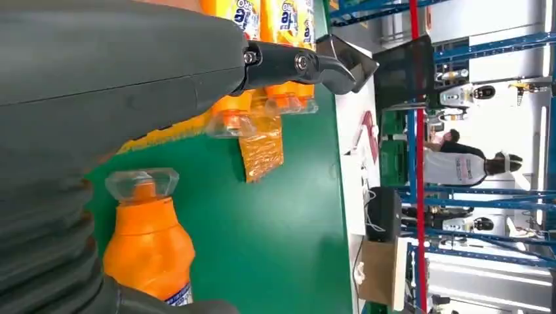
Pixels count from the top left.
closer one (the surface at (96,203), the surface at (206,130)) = surface at (96,203)
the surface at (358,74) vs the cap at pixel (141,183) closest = cap at pixel (141,183)
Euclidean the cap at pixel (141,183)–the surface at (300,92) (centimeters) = 29
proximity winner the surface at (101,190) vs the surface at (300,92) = surface at (101,190)
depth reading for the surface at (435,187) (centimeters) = 226
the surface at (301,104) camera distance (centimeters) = 48
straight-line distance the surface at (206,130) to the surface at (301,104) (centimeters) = 18
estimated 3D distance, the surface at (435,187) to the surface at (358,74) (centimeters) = 200
